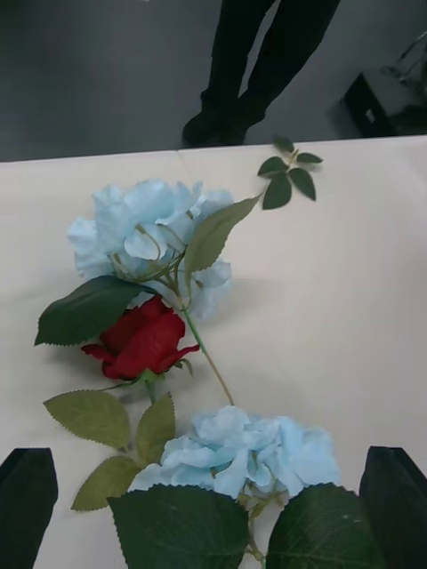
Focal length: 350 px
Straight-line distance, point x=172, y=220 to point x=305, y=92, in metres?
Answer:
2.142 metres
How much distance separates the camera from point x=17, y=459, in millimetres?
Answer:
92 millimetres
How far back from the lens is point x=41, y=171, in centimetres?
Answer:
37.9 centimetres
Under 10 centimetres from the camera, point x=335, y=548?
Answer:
No
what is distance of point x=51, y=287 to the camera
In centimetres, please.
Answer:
33.0 centimetres
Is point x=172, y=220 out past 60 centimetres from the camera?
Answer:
No
